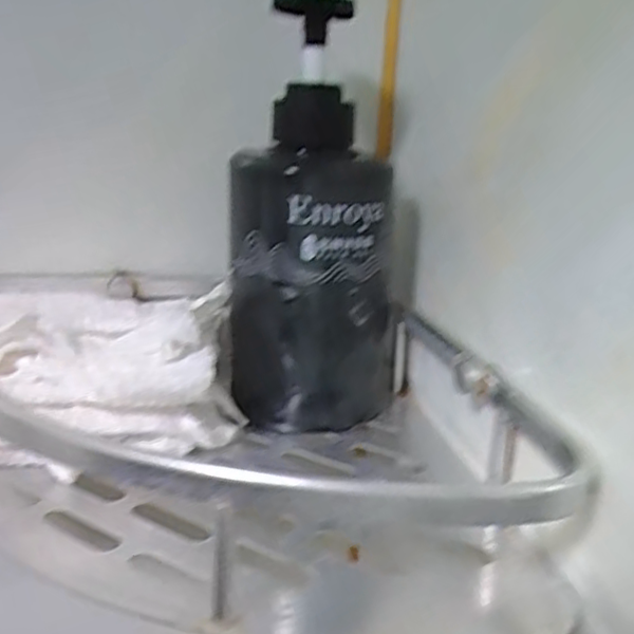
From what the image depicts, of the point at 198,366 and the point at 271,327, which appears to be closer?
the point at 198,366

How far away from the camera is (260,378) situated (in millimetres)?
309

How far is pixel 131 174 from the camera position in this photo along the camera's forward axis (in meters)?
0.31

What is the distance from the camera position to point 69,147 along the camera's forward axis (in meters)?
0.25

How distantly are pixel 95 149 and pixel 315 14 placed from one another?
0.339ft

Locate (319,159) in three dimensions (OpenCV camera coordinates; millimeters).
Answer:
(1, -63, 275)

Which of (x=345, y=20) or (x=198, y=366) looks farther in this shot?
(x=345, y=20)

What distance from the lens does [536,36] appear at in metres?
0.35

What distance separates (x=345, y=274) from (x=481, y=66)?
14.9 cm

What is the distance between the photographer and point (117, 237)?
37.0 cm

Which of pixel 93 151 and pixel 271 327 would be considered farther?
pixel 271 327

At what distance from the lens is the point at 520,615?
21.4 cm

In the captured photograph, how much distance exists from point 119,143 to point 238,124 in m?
0.07

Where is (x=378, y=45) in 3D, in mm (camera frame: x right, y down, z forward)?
(30, -132, 336)

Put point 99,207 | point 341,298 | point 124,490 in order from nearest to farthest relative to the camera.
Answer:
point 124,490 < point 341,298 < point 99,207

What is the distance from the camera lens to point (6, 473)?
10.28 inches

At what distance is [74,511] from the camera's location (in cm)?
23.9

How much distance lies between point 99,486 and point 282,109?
0.16m

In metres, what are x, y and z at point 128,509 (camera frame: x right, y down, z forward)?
(-0.065, 0.066, 0.240)

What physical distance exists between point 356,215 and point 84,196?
0.13 metres

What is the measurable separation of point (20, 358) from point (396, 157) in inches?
7.74

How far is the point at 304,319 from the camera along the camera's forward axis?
0.29 metres

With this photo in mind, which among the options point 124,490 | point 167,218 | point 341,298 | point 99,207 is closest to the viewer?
point 124,490
